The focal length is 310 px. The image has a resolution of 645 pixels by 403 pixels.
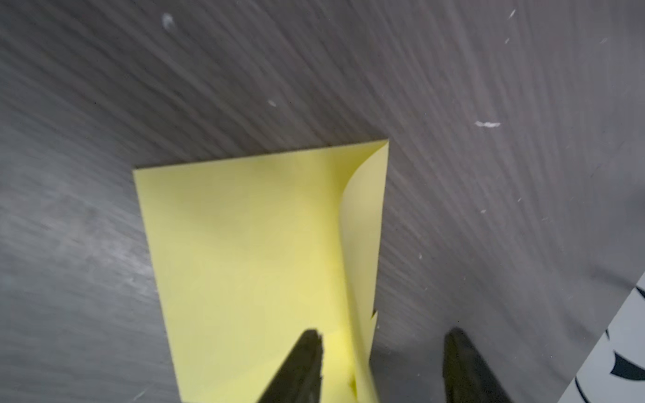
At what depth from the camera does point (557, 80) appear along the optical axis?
0.591 ft

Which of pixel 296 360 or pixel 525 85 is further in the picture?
pixel 525 85

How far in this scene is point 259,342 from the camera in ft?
0.532

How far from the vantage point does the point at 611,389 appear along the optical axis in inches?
21.84

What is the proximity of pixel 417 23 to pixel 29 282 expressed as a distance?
0.516ft

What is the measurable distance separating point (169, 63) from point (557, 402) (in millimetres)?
835

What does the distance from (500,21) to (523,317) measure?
0.295 m

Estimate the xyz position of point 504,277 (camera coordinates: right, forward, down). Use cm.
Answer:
(15.9, 25.6, 6.2)

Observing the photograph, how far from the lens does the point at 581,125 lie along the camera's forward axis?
0.216m

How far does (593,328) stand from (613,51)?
0.517 m

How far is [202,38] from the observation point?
0.328ft

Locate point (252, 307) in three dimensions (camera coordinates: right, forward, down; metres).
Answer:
(-0.029, 0.151, 0.043)

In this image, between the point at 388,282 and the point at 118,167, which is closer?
the point at 118,167

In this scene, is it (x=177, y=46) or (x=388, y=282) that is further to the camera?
(x=388, y=282)

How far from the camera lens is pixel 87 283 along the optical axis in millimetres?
119

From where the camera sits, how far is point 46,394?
5.14 inches

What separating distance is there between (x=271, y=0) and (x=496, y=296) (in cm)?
27.5

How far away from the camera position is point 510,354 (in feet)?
1.106

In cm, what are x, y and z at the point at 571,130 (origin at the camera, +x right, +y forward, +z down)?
(19.7, 21.3, -5.2)

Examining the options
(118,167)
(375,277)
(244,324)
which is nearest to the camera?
(118,167)

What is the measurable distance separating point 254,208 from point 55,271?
0.194 feet

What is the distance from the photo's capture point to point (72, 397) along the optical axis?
5.32 inches

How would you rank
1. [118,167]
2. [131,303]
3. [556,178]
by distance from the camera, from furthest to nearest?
[556,178] > [131,303] > [118,167]
